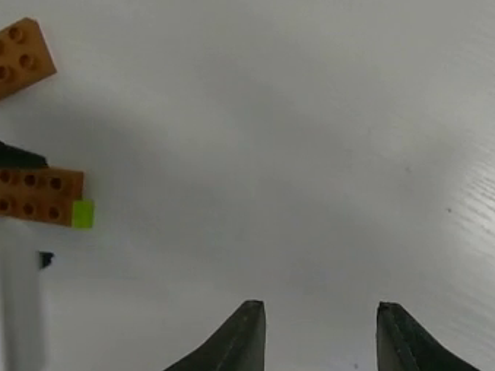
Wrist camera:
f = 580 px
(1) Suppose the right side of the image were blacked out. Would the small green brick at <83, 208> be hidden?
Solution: No
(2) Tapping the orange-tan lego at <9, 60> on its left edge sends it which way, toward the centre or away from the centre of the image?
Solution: Toward the centre
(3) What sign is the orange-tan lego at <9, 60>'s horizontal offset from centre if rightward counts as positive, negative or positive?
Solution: Negative
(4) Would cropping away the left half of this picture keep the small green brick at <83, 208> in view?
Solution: No
